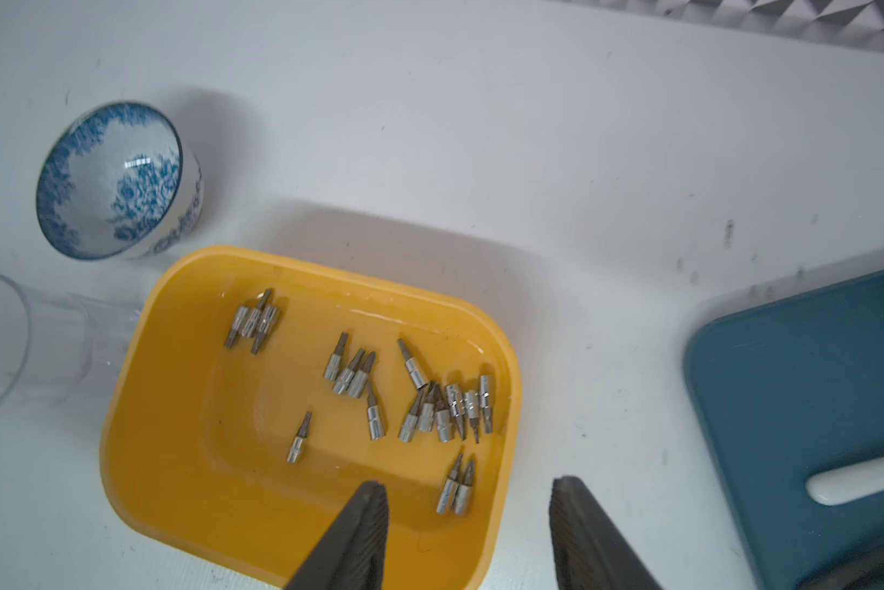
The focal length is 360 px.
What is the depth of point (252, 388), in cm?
27.9
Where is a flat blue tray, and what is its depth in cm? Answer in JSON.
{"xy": [800, 395], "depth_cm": 24.3}
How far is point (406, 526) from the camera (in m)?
0.25
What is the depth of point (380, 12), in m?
0.34
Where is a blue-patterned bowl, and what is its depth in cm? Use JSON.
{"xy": [117, 181], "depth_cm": 30.6}
